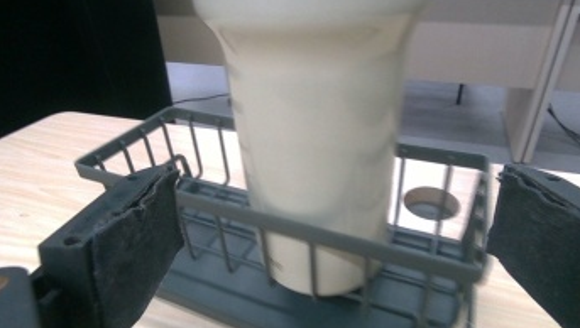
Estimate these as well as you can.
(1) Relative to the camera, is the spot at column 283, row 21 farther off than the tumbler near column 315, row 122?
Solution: No.
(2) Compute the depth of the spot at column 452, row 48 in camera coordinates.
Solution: Somewhere near 141.2cm.
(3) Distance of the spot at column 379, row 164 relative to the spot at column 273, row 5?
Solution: Close to 8.4cm.
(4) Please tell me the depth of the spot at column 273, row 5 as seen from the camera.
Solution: Roughly 11.7cm from the viewpoint.
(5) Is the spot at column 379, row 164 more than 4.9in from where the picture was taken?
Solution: Yes.
